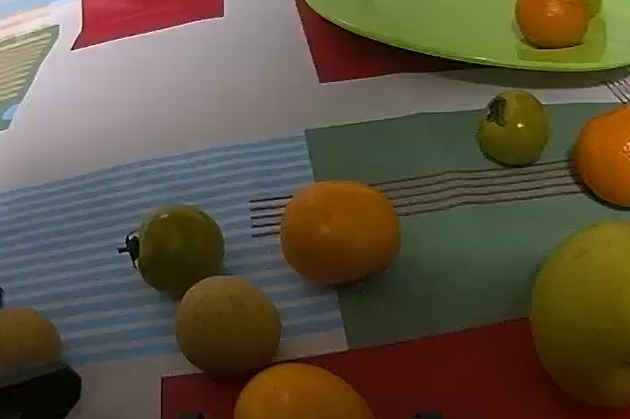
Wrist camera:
In a horizontally flipped copy of this photo, is the green apple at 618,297 to the right or left of the orange at 337,225? -> Left.
If a sideways scanning beam hits the orange at 337,225 after the green apple, is it travelling toward the right or left? -> Left.
If the items were numbered upward starting from the bottom of the picture, which of the green apple or the orange at 337,225 gets the larger number? -> The orange.
A scan reads the image's pixels row by row starting from the top. Which does it reach first, the orange at 337,225 or the green apple? -> The orange.
